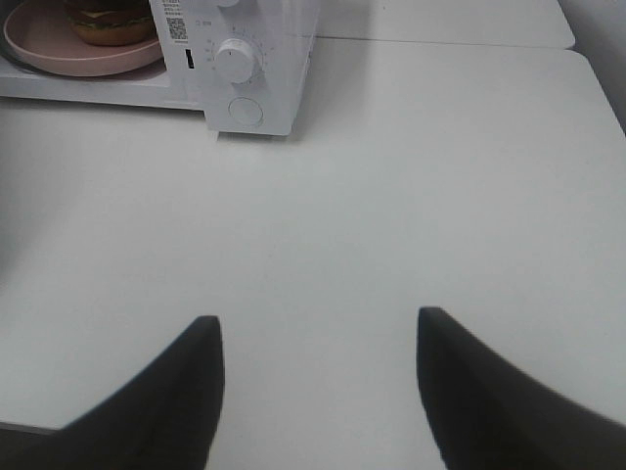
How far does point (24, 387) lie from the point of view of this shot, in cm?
36.0 cm
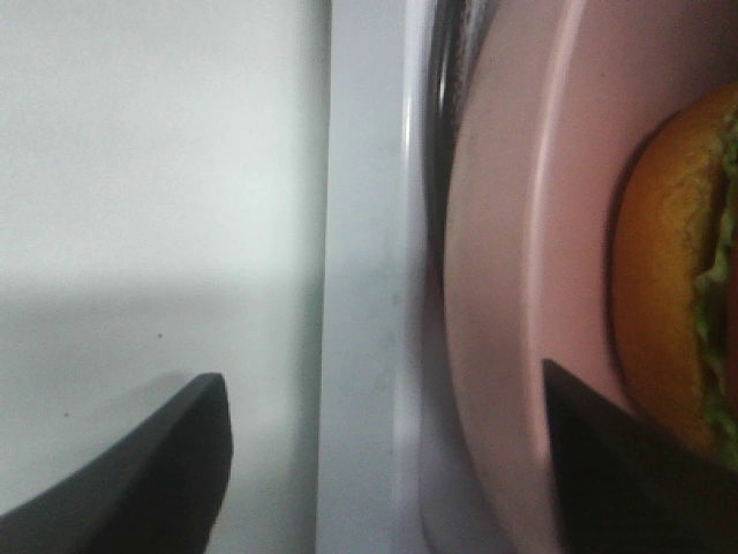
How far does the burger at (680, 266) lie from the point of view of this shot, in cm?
13.2 cm
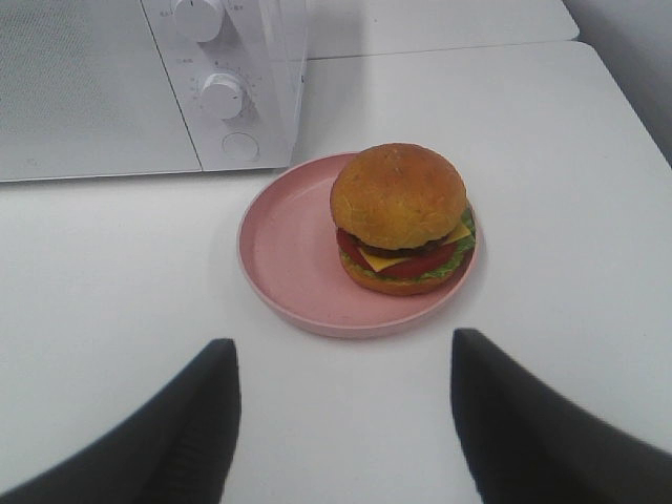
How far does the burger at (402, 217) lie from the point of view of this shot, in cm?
37.2 cm
